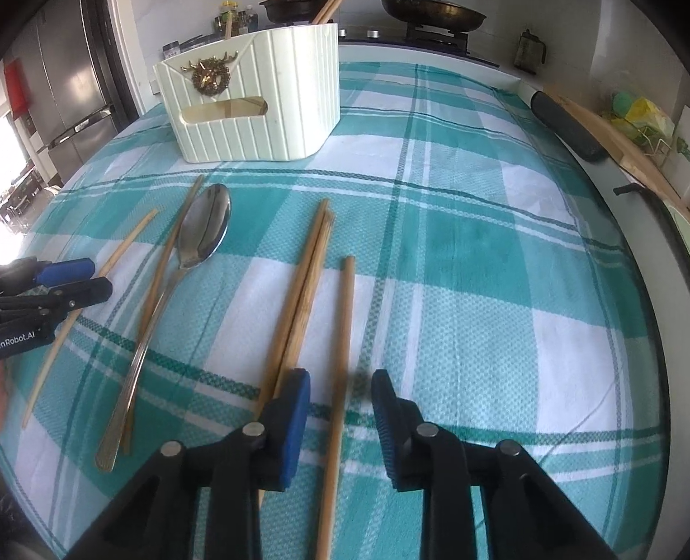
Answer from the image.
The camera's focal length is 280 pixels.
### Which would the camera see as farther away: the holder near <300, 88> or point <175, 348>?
The holder near <300, 88>, I'd say.

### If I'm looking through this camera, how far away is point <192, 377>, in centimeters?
Around 12.2 centimeters.

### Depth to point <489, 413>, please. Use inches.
Estimated at 4.3 inches.

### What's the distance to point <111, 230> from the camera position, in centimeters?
Somewhere near 19.5 centimeters.

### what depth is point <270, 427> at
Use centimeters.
7.7 centimeters or so.

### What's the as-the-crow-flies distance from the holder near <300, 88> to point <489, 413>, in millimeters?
Around 249 millimeters.

